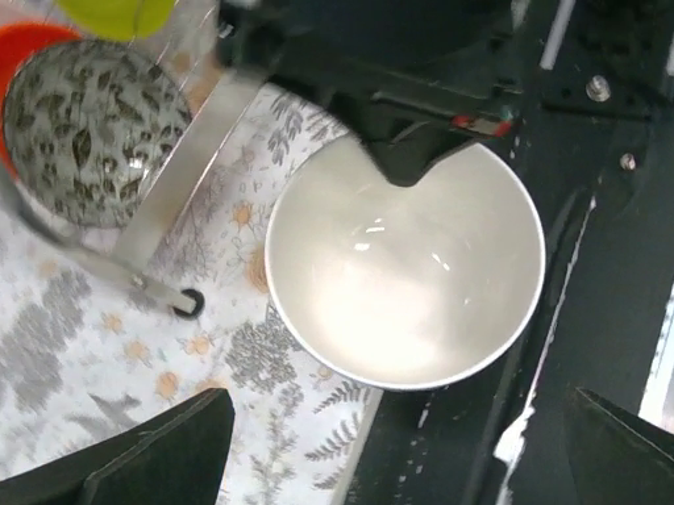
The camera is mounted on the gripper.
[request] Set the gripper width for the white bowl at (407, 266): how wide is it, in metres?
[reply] About 0.12 m.
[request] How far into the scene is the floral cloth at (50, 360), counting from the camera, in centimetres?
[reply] About 45 cm.
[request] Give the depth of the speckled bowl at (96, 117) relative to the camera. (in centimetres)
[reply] About 40 cm.
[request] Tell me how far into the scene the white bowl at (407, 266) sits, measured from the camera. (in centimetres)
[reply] About 28 cm.
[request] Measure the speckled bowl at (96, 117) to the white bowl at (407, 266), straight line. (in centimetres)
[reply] About 27 cm.
